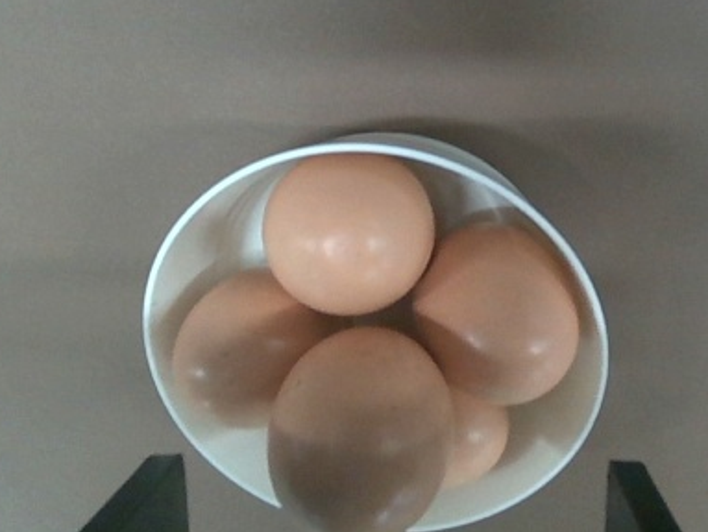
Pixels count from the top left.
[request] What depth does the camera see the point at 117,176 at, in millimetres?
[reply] around 223 millimetres
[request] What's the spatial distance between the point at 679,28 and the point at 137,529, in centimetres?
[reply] around 16.7 centimetres
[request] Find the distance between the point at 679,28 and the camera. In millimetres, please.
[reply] around 173 millimetres
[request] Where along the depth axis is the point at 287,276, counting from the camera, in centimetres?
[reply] around 17.2 centimetres
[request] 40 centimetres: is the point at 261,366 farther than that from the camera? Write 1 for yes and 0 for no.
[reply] 0
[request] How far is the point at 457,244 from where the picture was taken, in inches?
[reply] around 7.1 inches
